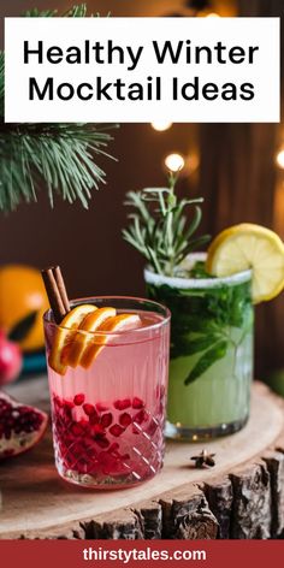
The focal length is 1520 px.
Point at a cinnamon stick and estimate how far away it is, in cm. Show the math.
Location: (55, 293)
Opposite edges: (51, 267), (61, 320)
Span in the image = sqrt((61 - 51)**2 + (320 - 267)**2) = 54 px
Physical span ~ 3.1 cm
Depth = focal length * physical span / span in the image = 1520 * 3.1 / 54 = 87.3 cm
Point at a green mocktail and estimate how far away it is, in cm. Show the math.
Location: (208, 351)
Opposite edges: (203, 255), (211, 433)
Span in the image = sqrt((211 - 203)**2 + (433 - 255)**2) = 178 px
Physical span ~ 10.8 cm
Depth = focal length * physical span / span in the image = 1520 * 10.8 / 178 = 92.2 cm
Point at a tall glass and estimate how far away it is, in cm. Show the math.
Location: (113, 401)
Opposite edges: (96, 487), (132, 300)
Span in the image = sqrt((132 - 96)**2 + (487 - 300)**2) = 190 px
Physical span ~ 10.8 cm
Depth = focal length * physical span / span in the image = 1520 * 10.8 / 190 = 86.4 cm
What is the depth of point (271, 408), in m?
1.001
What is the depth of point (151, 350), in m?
0.863
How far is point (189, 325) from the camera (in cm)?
91.4
